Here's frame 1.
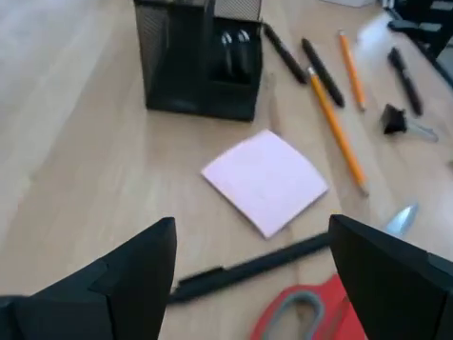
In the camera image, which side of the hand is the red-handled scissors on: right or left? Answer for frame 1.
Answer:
right
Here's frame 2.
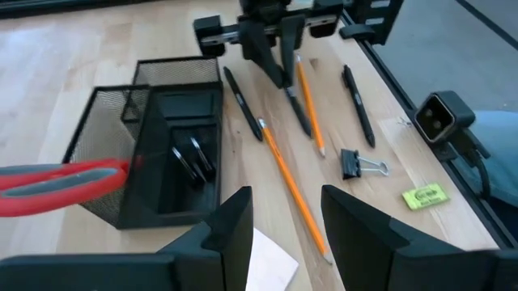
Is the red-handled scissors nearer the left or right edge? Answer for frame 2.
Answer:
left
